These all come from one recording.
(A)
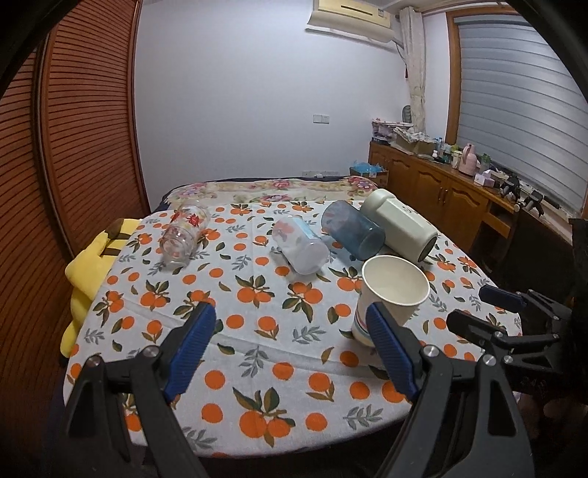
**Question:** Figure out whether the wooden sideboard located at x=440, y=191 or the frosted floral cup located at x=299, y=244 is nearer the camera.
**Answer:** The frosted floral cup

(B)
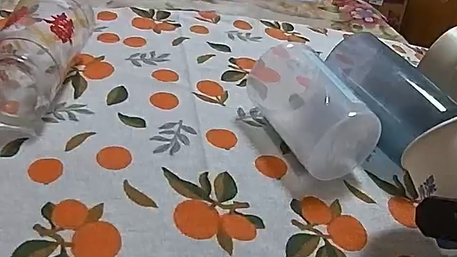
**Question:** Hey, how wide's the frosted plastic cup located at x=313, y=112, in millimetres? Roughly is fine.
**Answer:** 52 mm

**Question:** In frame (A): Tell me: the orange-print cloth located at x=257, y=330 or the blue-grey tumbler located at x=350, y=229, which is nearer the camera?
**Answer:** The orange-print cloth

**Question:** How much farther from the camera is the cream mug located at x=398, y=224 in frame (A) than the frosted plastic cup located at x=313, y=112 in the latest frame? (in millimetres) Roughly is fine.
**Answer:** 98 mm

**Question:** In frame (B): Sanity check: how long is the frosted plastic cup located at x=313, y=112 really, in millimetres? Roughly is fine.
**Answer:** 95 mm

